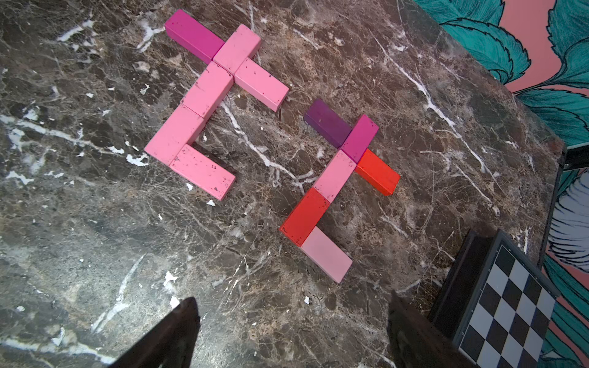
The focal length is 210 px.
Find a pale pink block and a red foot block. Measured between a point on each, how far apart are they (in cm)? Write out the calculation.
Pale pink block: at (317, 247), depth ≈ 23.7 cm
Red foot block: at (299, 224), depth ≈ 23.7 cm
Difference across the image ≈ 3.2 cm
Depth difference = 23.7 - 23.7 = 0.0 cm
Total distance = √(difference across the image² + depth difference²) = √(3.2² + 0.0²) = 3.2 cm
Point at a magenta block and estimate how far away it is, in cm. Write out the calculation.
Pixel: (185, 29)
Edge pixels: (184, 47), (201, 24)
Size in pixels = √((201 - 184)² + (47 - 24)²) = 29 px
Real size ≈ 3.2 cm
Distance = focal length × real size / size in pixels = 210 × 3.2 / 29 = 23.2 cm
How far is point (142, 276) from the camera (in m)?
0.204
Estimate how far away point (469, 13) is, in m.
0.363
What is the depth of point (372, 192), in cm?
28.2
